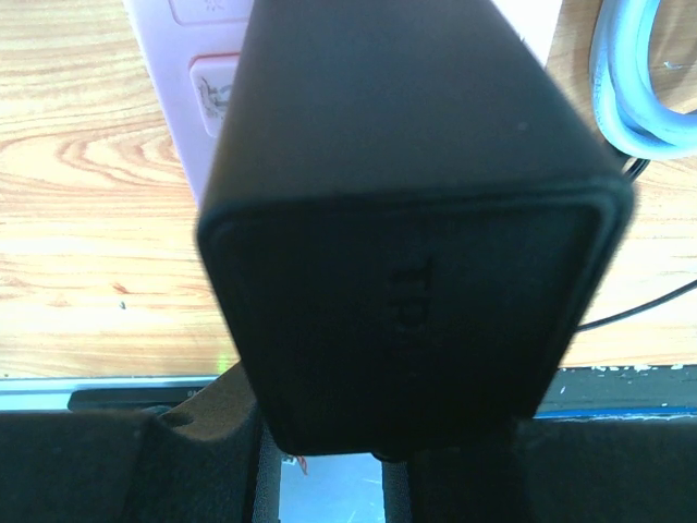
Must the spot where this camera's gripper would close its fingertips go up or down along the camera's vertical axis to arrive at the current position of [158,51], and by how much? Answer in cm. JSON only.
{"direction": "up", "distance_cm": 4.9}

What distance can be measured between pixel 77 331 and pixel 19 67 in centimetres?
15.8

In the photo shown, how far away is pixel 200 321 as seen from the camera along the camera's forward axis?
0.844ft

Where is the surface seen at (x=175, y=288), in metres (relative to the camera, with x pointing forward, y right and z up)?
(0.235, -0.087, -0.014)

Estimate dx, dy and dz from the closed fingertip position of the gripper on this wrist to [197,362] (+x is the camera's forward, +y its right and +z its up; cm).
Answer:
(13.9, -9.0, -4.2)

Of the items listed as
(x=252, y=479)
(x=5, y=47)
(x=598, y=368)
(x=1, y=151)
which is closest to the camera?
(x=252, y=479)

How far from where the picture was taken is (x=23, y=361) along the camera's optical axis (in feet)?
0.93

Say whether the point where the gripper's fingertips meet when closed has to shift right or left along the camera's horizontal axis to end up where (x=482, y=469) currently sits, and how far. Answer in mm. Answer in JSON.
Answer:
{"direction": "right", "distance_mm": 16}

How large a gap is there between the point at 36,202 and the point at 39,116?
4.4cm

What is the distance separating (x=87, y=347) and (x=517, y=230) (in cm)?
29.1

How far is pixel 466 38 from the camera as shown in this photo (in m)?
0.05

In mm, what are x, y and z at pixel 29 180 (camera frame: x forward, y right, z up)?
(183, -127, 32)

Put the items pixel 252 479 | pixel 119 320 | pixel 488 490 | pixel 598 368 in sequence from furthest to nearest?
pixel 598 368
pixel 119 320
pixel 252 479
pixel 488 490

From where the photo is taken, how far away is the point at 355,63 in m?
0.05

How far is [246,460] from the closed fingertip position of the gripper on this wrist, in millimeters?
88

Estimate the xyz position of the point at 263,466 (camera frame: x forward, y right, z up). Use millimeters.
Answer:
(74, -14, -33)

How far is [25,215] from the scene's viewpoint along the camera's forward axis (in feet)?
0.65

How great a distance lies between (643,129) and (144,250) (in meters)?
0.20

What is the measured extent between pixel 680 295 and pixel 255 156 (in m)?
0.28

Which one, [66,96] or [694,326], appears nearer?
[66,96]

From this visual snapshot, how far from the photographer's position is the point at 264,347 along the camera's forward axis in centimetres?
5.1

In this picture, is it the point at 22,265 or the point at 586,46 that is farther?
the point at 22,265

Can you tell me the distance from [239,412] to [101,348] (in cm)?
24.0

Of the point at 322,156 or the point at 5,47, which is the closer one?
the point at 322,156

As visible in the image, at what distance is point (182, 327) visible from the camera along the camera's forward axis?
261 millimetres

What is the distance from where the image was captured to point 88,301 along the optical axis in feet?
0.79

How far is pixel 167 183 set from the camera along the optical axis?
7.38 inches
